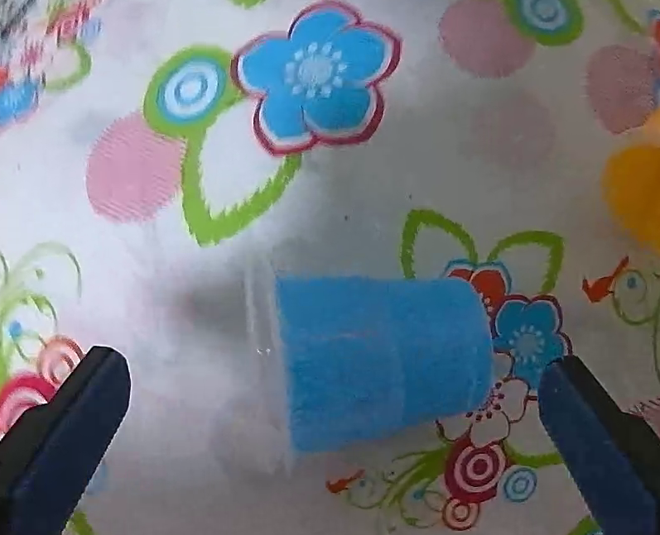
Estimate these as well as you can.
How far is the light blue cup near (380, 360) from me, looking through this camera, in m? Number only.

0.156

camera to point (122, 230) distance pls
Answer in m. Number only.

0.237

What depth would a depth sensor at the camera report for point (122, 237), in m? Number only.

0.236

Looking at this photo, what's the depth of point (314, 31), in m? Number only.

0.253

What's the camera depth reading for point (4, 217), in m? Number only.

0.243

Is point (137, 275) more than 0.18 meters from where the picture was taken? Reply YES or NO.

YES

